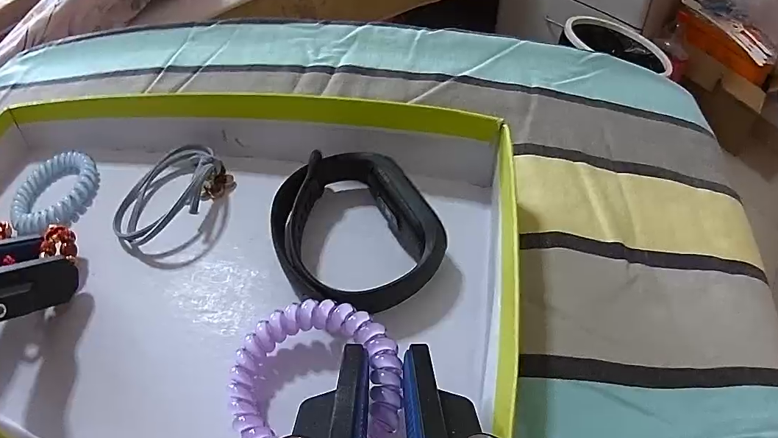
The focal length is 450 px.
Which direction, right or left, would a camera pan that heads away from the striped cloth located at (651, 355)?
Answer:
Left.
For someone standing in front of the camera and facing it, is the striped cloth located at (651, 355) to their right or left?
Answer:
Left.
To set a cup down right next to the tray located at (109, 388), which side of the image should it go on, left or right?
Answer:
Left.
